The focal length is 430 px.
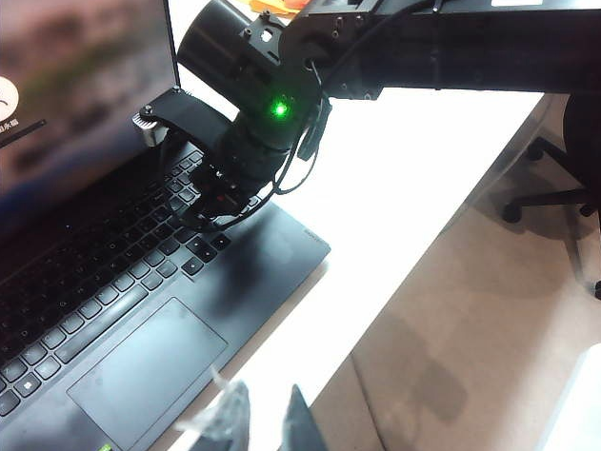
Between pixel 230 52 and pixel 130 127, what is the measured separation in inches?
8.10

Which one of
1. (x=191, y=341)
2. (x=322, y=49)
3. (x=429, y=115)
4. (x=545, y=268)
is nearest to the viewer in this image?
(x=322, y=49)

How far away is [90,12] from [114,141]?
0.136 metres

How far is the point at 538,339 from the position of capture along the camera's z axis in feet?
4.442

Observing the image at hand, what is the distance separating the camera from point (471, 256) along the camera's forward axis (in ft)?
4.918

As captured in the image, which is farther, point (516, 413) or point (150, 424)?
point (516, 413)

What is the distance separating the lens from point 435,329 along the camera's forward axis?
1.325m

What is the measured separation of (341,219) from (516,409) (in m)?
1.024

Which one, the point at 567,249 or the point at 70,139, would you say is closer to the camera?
the point at 70,139

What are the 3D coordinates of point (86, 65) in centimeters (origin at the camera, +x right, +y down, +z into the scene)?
(-19.0, -14.2, 39.0)

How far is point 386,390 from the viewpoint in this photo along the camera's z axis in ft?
3.949

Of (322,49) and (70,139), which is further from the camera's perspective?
(70,139)

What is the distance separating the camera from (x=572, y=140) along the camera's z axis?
133.9 centimetres

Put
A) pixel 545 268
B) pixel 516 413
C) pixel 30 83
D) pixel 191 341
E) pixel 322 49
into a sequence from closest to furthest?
pixel 322 49 < pixel 30 83 < pixel 191 341 < pixel 516 413 < pixel 545 268

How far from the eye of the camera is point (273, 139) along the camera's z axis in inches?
14.21

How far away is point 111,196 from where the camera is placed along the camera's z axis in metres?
0.492

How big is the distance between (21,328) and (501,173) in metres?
1.739

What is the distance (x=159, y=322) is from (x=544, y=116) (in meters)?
2.010

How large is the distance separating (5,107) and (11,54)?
0.144 feet

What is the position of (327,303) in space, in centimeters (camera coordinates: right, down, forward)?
(3.0, 8.8, 48.2)

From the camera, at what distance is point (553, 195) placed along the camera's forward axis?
1.575 meters

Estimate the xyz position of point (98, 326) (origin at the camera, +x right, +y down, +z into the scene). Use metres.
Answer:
(-0.189, 0.095, 0.412)

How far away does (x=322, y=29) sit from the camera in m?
0.282
